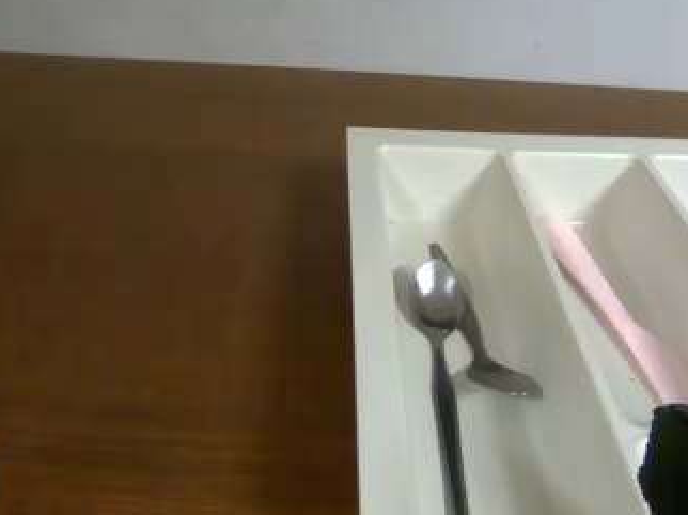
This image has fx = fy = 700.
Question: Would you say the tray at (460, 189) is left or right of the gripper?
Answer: right

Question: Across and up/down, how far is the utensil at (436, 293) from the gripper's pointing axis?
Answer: right by 5.8 cm, down by 12.6 cm

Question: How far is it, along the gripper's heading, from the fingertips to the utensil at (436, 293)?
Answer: 22.5 cm

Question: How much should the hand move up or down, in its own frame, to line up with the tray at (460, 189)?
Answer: down by 10.6 cm

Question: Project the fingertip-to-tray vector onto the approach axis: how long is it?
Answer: 30.8 cm

